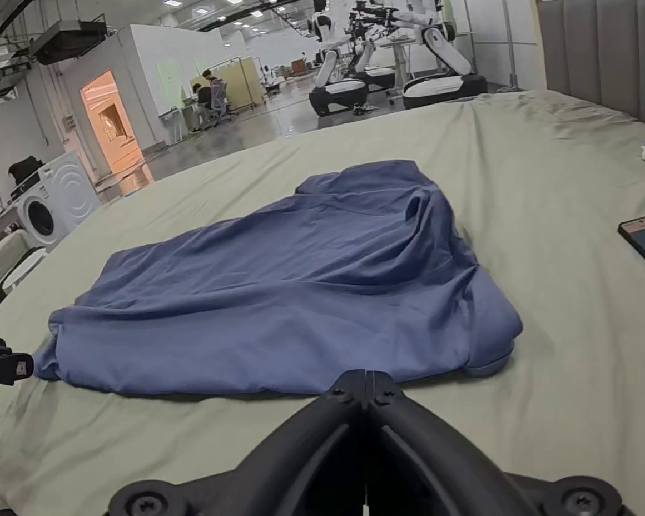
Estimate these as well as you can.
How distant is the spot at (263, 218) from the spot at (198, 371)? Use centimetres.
~26.7 centimetres

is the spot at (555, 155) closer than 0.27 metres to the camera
no

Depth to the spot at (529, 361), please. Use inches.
~7.8 inches

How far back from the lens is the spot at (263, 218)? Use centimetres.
~48.4 centimetres

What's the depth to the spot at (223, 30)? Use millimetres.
~6643 millimetres

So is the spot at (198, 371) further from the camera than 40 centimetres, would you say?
no

